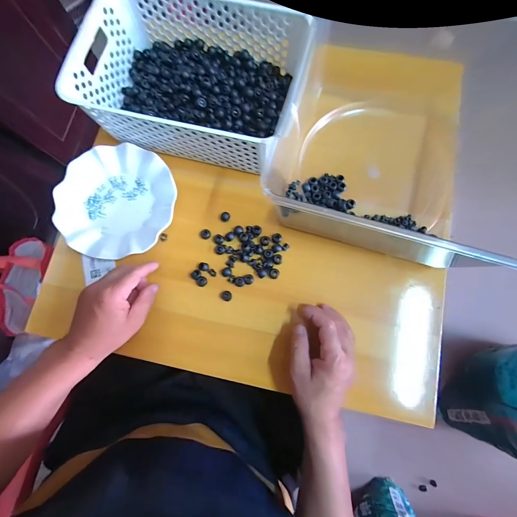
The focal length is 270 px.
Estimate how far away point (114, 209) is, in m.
0.406
